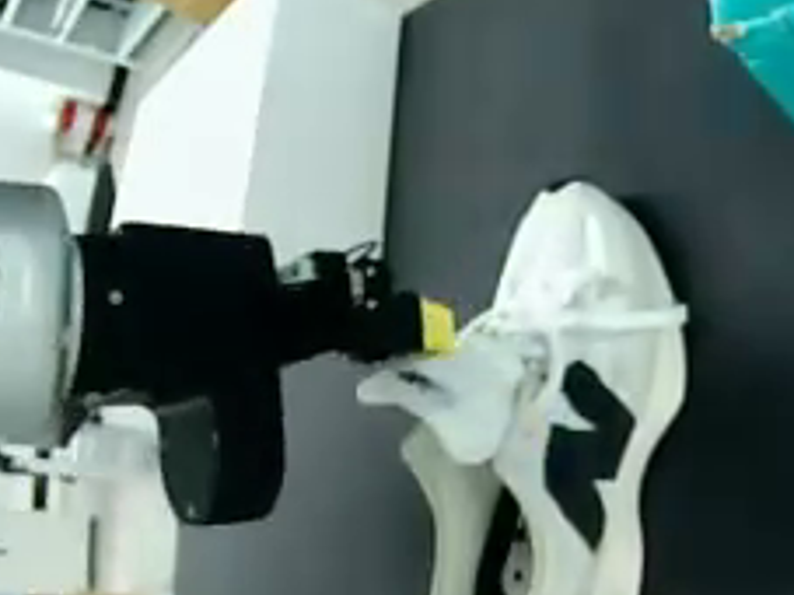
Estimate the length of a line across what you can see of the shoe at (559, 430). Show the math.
True span: about 15.7 cm
Edge pixels: (407, 462), (681, 405)
Span in pixels = sqrt((681 - 407)^2 + (462 - 405)^2) = 280 px
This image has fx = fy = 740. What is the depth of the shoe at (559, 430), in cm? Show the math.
Depth = focal length * true span / span in pixels = 740 * 15.7 / 280 = 41.5 cm
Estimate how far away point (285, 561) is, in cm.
70.1
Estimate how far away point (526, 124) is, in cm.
52.3
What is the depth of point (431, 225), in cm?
59.3
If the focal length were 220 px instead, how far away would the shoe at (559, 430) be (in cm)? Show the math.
Depth = focal length * true span / span in pixels = 220 * 15.7 / 280 = 12.3 cm
